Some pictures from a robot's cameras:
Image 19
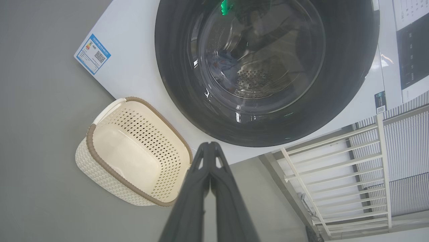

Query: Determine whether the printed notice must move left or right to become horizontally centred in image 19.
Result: right
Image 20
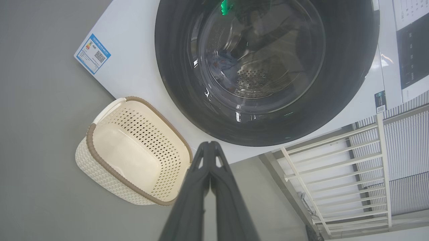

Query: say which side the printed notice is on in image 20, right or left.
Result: left
